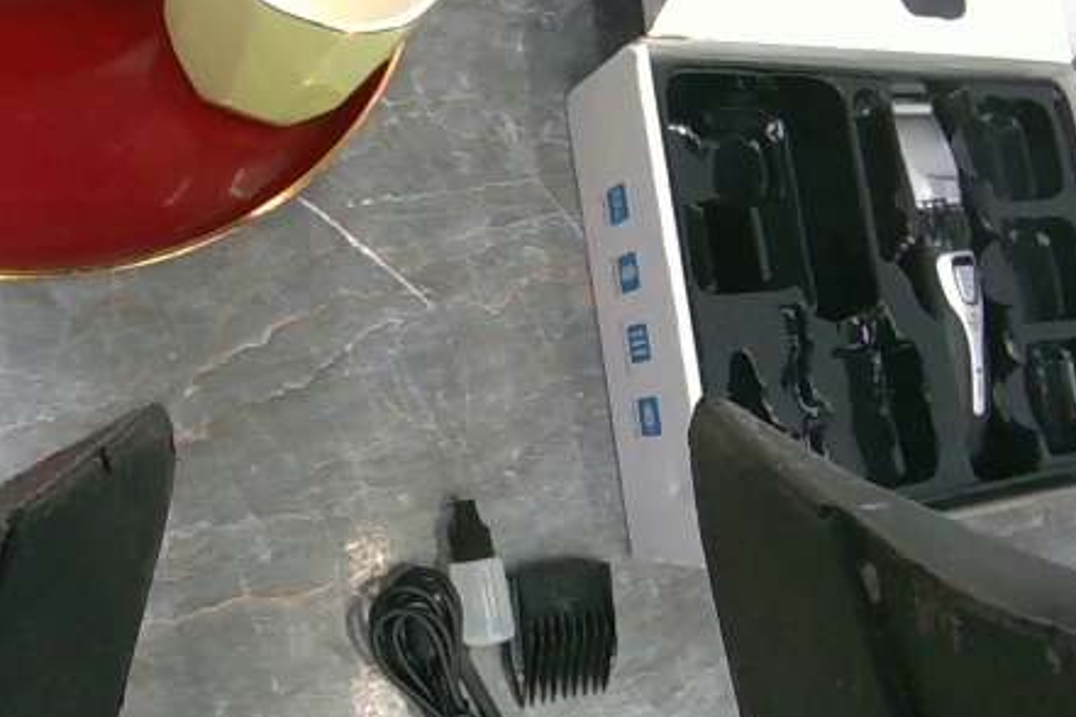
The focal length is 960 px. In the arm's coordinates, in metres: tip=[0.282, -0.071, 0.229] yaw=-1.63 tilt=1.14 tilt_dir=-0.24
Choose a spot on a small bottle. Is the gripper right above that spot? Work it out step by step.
Small bottle: at (479, 574)
Where the gripper would land: (224, 487)
Gap right in the picture: about 0.094 m
Gap up in the picture: about -0.032 m
Picture right, in the arm's axes = (cos(yaw), sin(yaw)) = (cos(-1.63), sin(-1.63)) = (-0.059, -0.998)
Picture up, in the arm's axes = (-sin(yaw), cos(yaw)) = (0.998, -0.059)
Move = gap right * picture right + gap up * picture up = 0.094 * (-0.059, -0.998) + (-0.032) * (0.998, -0.059) = (-0.037, -0.092) m
Goal = tip + move = (0.282, -0.071) + (-0.037, -0.092) = (0.245, -0.163) m
Length of the move = sqrt((-0.037)^2 + (-0.092)^2) = 0.099 m
Lined up (within 0.02 m)? 0.099 >= 0.02, so no
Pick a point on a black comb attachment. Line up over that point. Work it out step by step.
Black comb attachment: at (559, 657)
Where the gripper would land: (224, 487)
Gap right in the picture: about 0.132 m
Gap up in the picture: about -0.065 m
Picture right, in the arm's axes = (cos(yaw), sin(yaw)) = (cos(-1.63), sin(-1.63)) = (-0.059, -0.998)
Picture up, in the arm's axes = (-sin(yaw), cos(yaw)) = (0.998, -0.059)
Move = gap right * picture right + gap up * picture up = 0.132 * (-0.059, -0.998) + (-0.065) * (0.998, -0.059) = (-0.073, -0.128) m
Goal = tip + move = (0.282, -0.071) + (-0.073, -0.128) = (0.209, -0.199) m
Length of the move = sqrt((-0.073)^2 + (-0.128)^2) = 0.147 m
Lined up before moving (within 0.02 m)? 0.147 >= 0.02, so no
